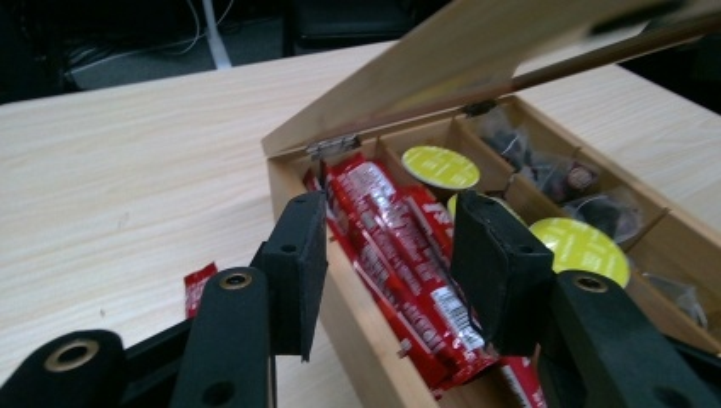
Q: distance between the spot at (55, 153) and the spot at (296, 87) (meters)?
0.253

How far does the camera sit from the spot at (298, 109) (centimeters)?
41.9

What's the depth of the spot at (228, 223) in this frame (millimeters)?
297

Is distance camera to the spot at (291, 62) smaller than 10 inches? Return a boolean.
false

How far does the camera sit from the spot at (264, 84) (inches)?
17.8

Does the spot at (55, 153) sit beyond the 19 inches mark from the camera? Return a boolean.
false

